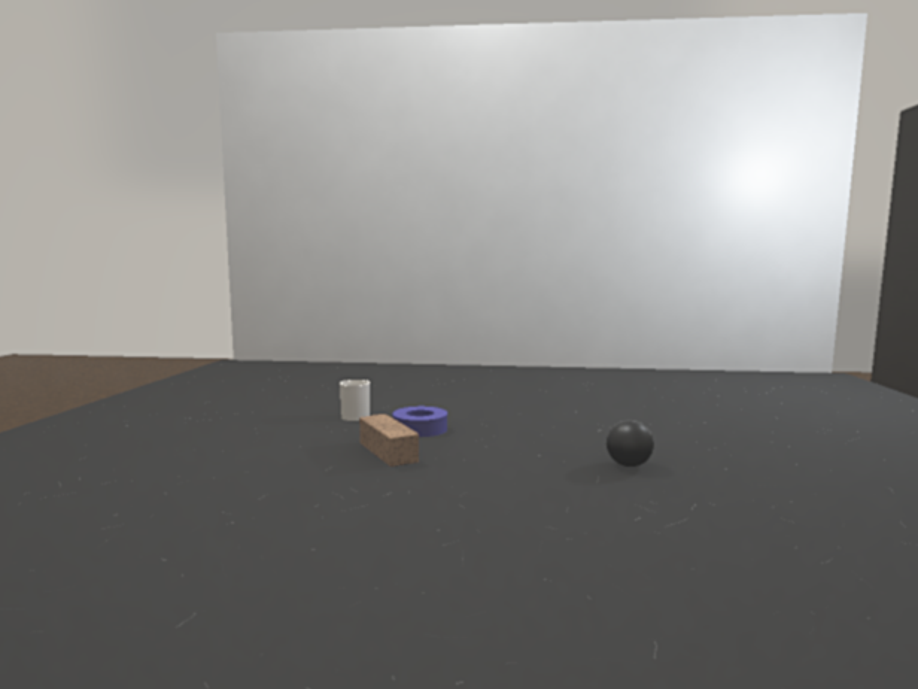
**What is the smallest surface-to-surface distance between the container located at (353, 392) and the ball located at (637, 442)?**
29.4 cm

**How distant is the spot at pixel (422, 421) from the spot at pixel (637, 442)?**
22.7 cm

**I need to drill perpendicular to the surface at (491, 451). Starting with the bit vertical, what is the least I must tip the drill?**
0°

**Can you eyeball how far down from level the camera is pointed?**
8°

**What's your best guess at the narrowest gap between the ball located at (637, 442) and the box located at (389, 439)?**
17.4 cm

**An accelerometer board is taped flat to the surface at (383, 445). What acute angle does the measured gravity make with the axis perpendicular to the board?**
89°

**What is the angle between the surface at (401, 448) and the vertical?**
0°

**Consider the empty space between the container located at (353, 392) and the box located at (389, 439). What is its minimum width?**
8.9 cm

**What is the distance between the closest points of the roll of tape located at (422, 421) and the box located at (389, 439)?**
2.3 cm

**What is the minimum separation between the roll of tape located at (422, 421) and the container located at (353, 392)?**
5.1 cm

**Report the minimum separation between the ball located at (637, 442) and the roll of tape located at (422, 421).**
18.3 cm

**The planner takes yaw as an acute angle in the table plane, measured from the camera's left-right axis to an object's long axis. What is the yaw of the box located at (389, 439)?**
62°

